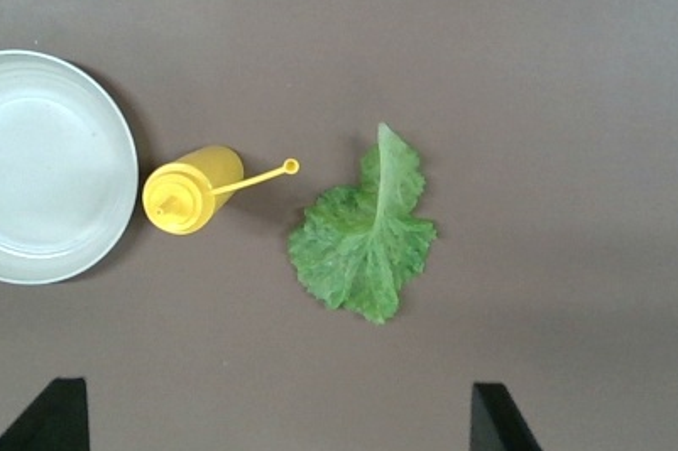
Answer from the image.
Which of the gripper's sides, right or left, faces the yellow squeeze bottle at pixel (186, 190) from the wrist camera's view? left
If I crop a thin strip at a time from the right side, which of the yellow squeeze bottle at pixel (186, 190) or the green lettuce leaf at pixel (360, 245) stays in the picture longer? the yellow squeeze bottle
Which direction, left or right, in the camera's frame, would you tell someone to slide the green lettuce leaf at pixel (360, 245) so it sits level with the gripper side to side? left
